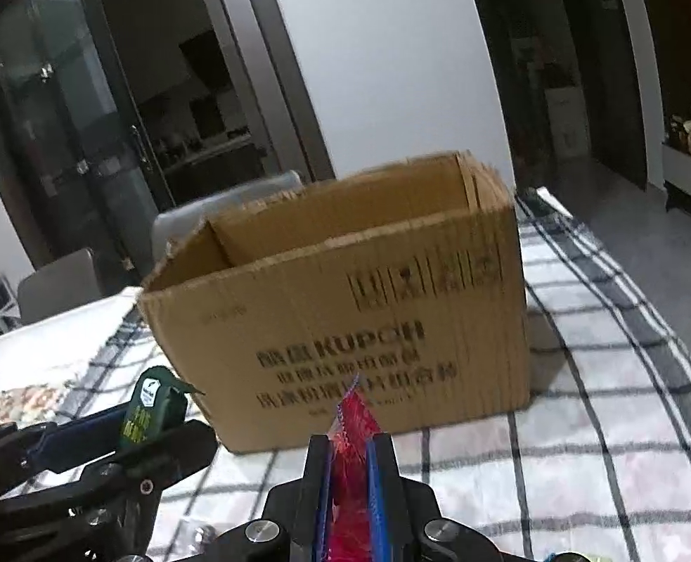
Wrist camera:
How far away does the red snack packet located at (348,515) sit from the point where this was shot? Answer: That's 10.6cm.
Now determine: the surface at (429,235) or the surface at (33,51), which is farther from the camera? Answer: The surface at (33,51), by depth.
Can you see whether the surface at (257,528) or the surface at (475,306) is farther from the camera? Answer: The farther one is the surface at (475,306).
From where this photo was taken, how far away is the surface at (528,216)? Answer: It's about 55.6cm away.
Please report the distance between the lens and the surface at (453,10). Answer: The camera is 113.7cm from the surface at (453,10).
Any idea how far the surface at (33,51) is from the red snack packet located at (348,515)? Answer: roughly 219.5cm
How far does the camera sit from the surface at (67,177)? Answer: The surface at (67,177) sits about 166.0cm away.
